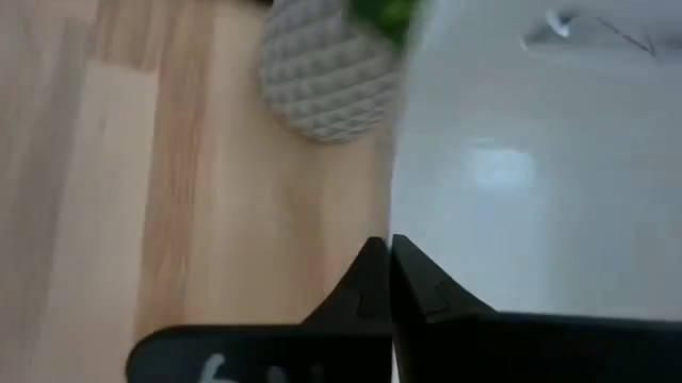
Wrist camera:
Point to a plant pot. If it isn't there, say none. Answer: (x=319, y=79)
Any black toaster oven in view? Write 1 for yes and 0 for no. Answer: 0
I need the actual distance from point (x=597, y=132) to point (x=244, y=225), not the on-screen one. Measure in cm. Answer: 27.3 cm
